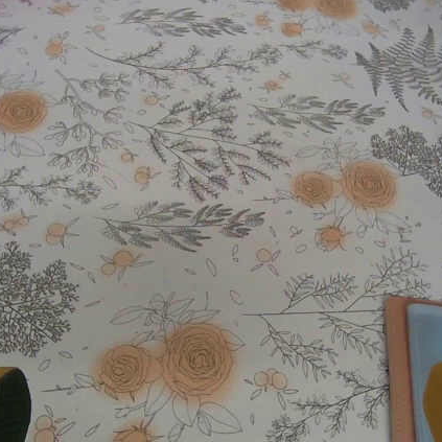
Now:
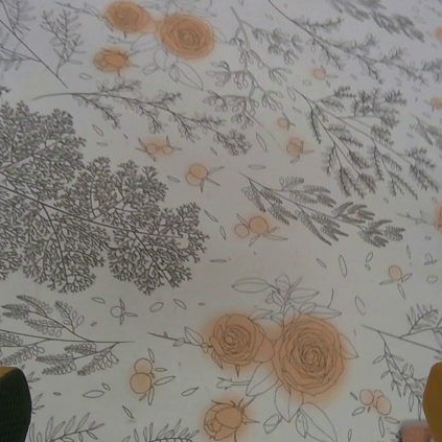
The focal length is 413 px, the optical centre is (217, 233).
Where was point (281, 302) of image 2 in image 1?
[160, 320]
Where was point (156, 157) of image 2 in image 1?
[14, 231]
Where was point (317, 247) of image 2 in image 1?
[183, 258]
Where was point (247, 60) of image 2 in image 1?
[80, 112]
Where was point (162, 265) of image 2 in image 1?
[41, 326]
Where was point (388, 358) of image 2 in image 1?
[274, 336]
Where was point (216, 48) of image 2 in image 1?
[49, 112]
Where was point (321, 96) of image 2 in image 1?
[157, 120]
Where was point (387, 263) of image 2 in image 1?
[253, 249]
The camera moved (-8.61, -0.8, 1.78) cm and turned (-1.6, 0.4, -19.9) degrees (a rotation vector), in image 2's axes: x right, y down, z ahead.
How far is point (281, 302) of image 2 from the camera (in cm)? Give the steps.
Same point in image 1: (160, 320)
Lens distortion: small
Without the rotation = (160, 320) rotated by (1.6, -0.4, 19.9) degrees = (133, 283)
Disparity in x = 133 - 281 = -148 px
Pixels from centre = 133 - 217 = -84 px
Depth = (focal length * move right - pixels from centre * move ahead) / disparity = (413 * (-8.61) - (-84) * 1.78) / (-148) = (-3555.93 - (-149.52)) / (-148) = -3406.41 / (-148) = 23.0 cm
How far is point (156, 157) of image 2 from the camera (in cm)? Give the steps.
Same point in image 1: (14, 231)
Lens distortion: small
Without the rotation = (14, 231) rotated by (1.6, -0.4, 19.9) degrees = (25, 150)
Disparity in x = 25 - 156 = -131 px
Pixels from centre = 25 - 217 = -192 px
Depth = (focal length * move right - pixels from centre * move ahead) / disparity = (413 * (-8.61) - (-192) * 1.78) / (-131) = (-3555.93 - (-341.76)) / (-131) = -3214.17 / (-131) = 24.5 cm
